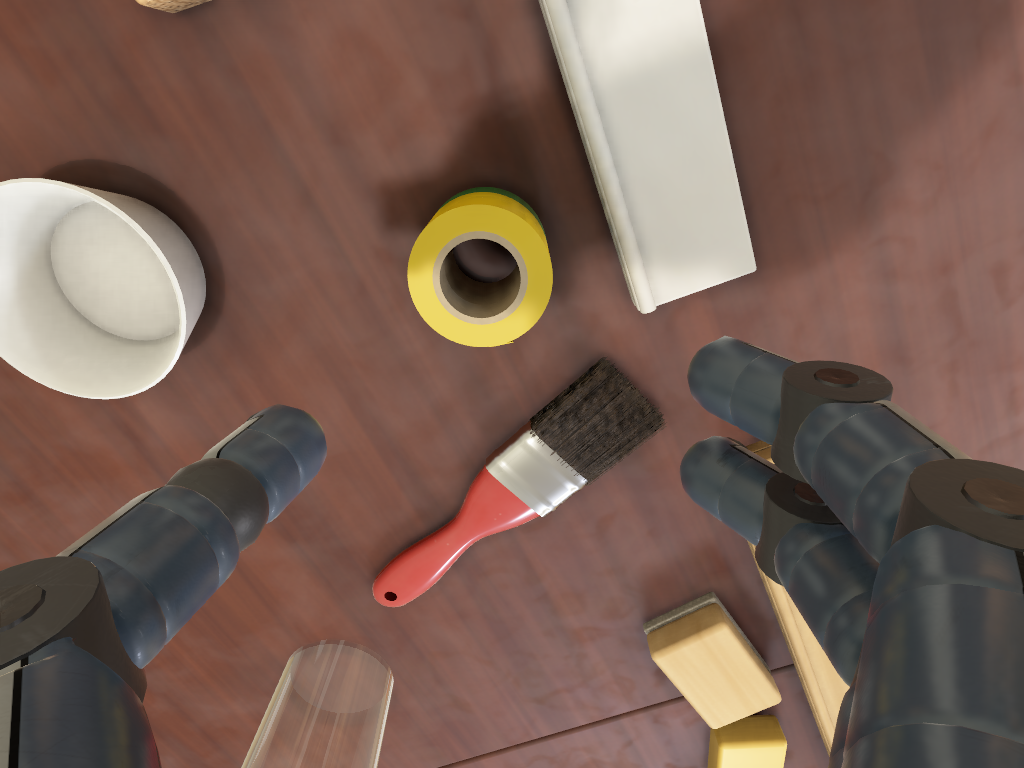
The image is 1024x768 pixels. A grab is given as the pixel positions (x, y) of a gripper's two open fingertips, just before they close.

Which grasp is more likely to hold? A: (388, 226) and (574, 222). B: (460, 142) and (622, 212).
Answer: A

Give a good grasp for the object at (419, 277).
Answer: [[395, 241], [569, 282]]

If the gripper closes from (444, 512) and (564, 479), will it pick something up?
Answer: No

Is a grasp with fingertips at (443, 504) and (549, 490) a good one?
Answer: No

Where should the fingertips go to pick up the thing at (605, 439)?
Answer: [[456, 465], [533, 528]]

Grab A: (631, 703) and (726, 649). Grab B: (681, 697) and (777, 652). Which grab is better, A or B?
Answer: B

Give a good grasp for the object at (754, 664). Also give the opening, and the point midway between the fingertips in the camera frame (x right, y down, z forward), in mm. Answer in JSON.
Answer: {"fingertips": [[661, 679], [775, 643]], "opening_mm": 83, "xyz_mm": [146, 197, 420]}

